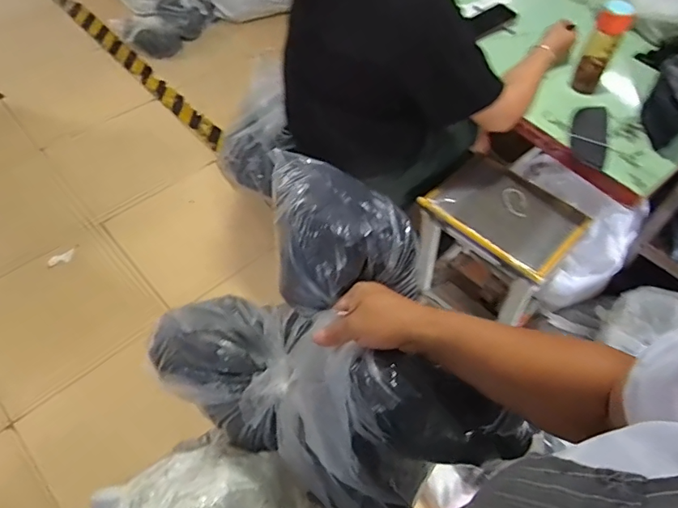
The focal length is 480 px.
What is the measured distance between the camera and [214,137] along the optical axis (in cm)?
209.4

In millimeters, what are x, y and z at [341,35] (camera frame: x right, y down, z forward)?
(7, -422, 935)

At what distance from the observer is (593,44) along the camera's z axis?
101.8cm

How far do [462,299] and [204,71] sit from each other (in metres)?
1.692

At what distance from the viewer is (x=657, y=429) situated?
25.4 cm

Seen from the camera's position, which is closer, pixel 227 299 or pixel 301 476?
pixel 301 476

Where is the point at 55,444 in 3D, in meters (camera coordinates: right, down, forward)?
(-0.787, 0.534, 1.438)

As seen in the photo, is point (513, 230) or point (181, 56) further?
point (181, 56)

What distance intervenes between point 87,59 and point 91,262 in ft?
3.662

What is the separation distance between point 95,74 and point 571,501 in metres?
2.497

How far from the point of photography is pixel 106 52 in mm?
2316

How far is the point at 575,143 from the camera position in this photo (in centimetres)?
98.5

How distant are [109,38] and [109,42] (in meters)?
0.028

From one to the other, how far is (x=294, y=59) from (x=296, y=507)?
0.858 m

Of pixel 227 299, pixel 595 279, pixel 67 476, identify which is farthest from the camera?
pixel 67 476

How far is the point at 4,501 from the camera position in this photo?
1342 millimetres

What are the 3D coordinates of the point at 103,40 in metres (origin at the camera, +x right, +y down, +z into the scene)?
(-1.090, -0.996, 2.373)

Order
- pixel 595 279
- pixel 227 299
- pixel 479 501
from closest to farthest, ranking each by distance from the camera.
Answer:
1. pixel 479 501
2. pixel 227 299
3. pixel 595 279

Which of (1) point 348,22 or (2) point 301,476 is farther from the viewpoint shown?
(1) point 348,22

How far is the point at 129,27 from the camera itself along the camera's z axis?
234.0cm

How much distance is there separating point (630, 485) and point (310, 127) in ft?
3.343

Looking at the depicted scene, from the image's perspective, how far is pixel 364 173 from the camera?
44.06 inches

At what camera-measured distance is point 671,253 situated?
1183mm
